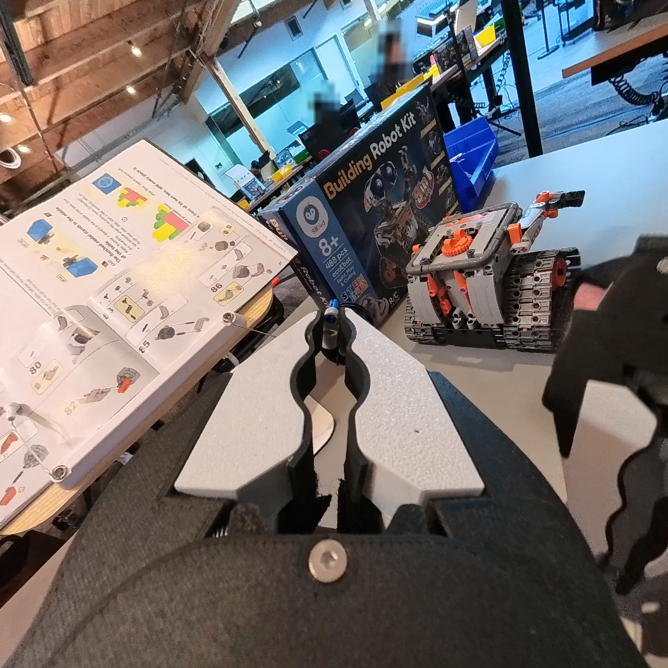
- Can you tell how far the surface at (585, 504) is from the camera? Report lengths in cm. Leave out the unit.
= 14.5
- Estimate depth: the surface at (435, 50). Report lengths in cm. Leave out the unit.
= 252.6
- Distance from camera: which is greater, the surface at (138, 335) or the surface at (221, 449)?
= surface at (138, 335)
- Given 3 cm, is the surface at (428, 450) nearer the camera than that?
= No
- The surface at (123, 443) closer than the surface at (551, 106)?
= Yes
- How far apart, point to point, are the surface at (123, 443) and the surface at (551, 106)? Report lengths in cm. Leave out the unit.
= 398.5
